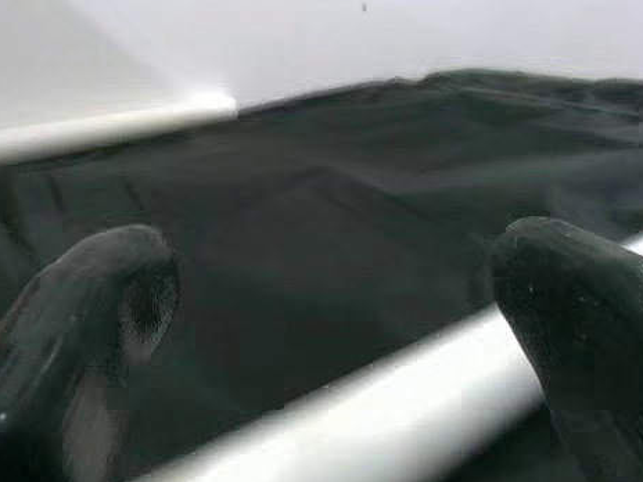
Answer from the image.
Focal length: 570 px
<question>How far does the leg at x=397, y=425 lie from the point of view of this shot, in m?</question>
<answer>0.178 m.</answer>
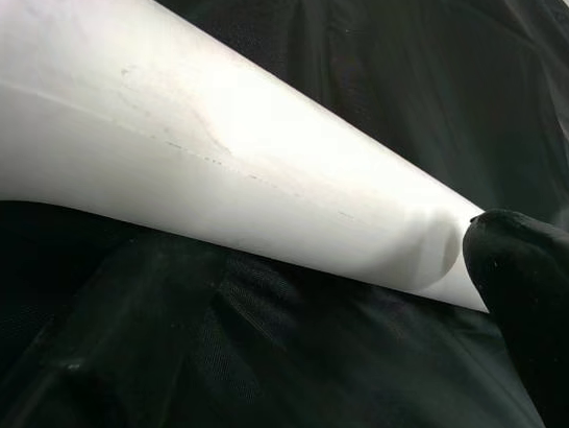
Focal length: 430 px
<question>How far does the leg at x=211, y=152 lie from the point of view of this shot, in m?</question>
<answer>0.065 m.</answer>
